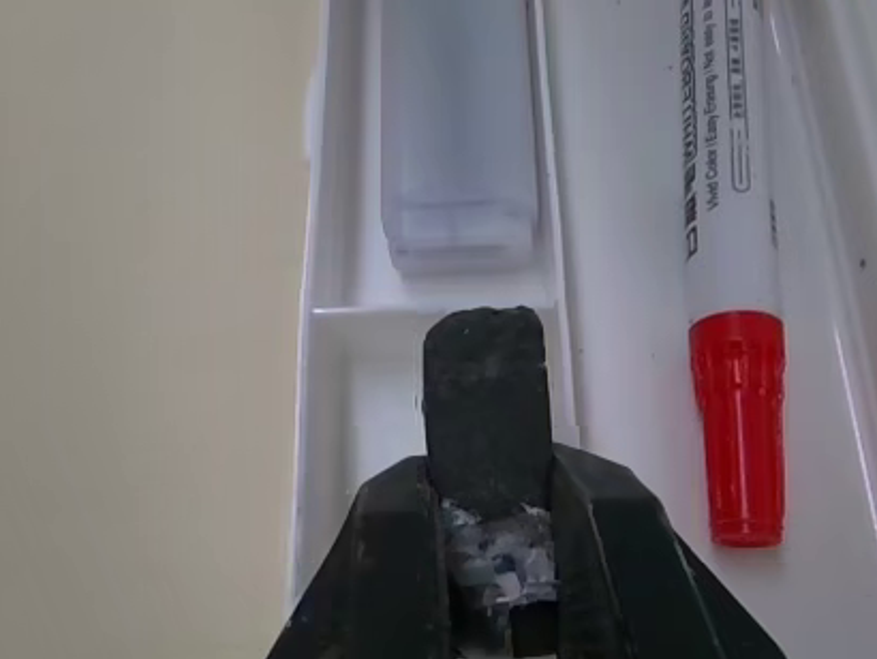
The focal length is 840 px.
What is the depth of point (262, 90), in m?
0.160
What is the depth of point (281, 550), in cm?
12.8
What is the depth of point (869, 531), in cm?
11.9
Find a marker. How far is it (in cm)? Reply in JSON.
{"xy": [728, 208], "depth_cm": 13.0}
